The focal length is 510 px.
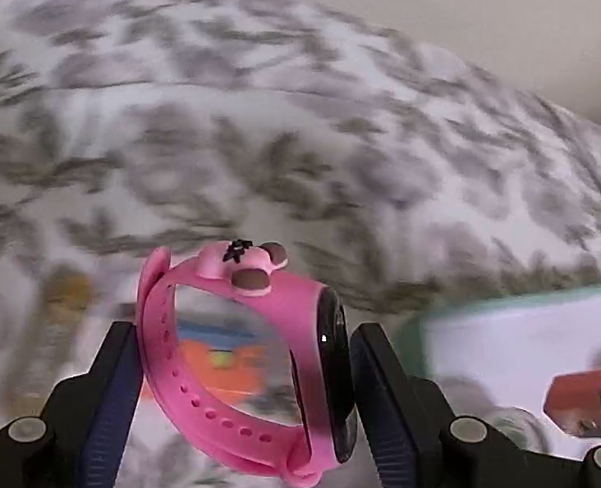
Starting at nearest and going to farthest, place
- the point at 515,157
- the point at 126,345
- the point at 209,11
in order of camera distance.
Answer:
1. the point at 126,345
2. the point at 209,11
3. the point at 515,157

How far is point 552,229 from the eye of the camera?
0.376m

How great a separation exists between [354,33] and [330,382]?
35.5 centimetres

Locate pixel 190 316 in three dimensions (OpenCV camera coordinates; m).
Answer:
(-0.058, 0.039, 0.263)

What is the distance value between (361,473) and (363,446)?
1.6cm

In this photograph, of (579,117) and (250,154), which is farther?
(579,117)

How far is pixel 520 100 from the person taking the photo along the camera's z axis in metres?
0.429

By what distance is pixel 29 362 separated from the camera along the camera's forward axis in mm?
225

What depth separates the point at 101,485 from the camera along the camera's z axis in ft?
0.244

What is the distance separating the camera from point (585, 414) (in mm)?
177

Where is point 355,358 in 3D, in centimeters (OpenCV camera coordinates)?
(1.3, 2.6, 11.0)

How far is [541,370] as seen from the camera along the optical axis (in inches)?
12.50

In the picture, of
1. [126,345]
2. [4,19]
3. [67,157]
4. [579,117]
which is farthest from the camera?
[579,117]

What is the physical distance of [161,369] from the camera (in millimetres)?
117

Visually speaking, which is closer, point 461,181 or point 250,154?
point 250,154

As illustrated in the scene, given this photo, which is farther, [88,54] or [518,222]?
[518,222]

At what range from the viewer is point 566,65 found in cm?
43.0

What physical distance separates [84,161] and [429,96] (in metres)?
0.271

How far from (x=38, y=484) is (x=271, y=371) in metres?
0.205

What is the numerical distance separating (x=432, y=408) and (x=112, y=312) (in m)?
0.205

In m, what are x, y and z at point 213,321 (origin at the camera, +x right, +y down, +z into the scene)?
(-0.046, 0.042, 0.266)

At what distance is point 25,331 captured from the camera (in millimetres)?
231
